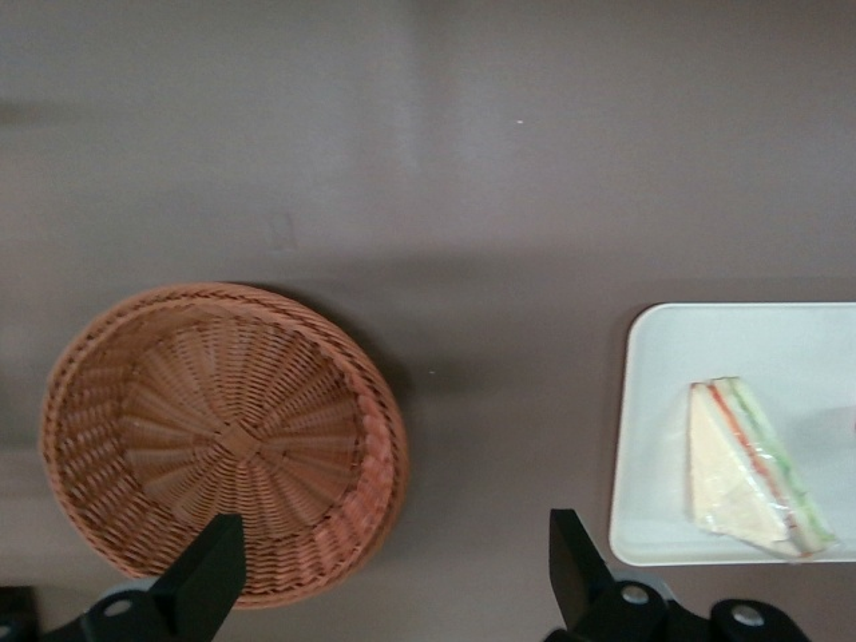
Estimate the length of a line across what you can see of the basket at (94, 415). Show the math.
Physical span ≈ 29.5 cm
Edge pixels: (49, 389), (403, 493)
Span in the image = √((403 − 49)² + (493 − 389)²) = 369 px
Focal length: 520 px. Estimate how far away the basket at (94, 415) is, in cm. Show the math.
Distance from the camera = focal length × physical span / span in the image = 520 × 29.5 / 369 = 41.6 cm
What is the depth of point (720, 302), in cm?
45.6
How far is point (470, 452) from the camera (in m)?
0.488
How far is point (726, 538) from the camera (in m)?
0.515
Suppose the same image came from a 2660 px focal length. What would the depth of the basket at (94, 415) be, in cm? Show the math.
Distance from the camera = focal length × physical span / span in the image = 2660 × 29.5 / 369 = 212.7 cm
